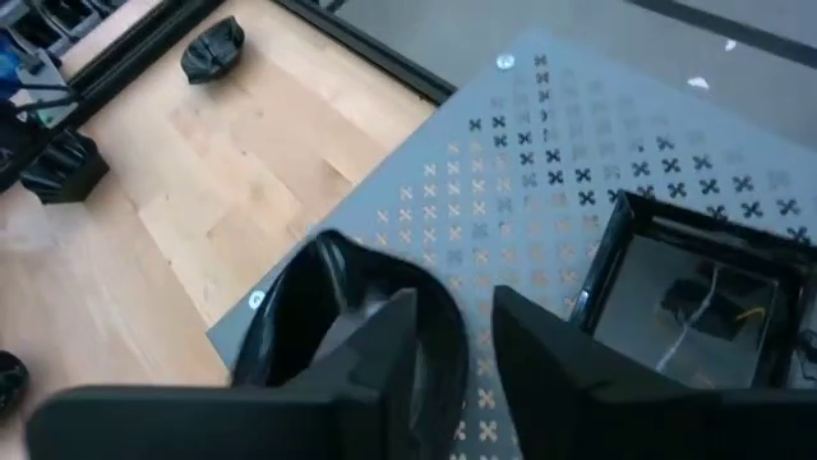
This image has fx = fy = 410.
Moving the square black plate at 691,294 so it sits at the leaf-like plate at 215,47: farther from the camera, or closer to the camera?
=> farther
With an aperture of 1 inch, is the gripper too narrow for the leaf-like plate at 215,47?
=> yes
From what you can see on screen, is the round black mini plate at 319,318 up or down from the leaf-like plate at 215,47?
=> down
Against the square black plate at 691,294, is the leaf-like plate at 215,47 down or up in the picture?
=> up
